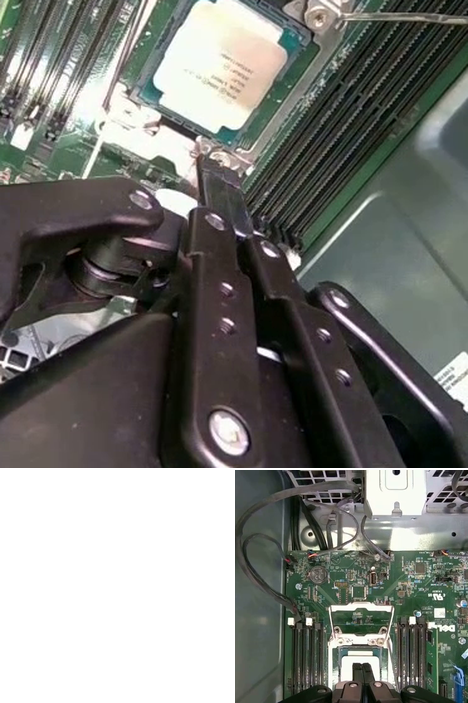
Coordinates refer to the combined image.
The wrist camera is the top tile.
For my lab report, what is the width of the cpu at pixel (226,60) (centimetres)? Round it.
Around 4 cm.
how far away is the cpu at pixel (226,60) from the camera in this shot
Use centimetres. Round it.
Around 19 cm.
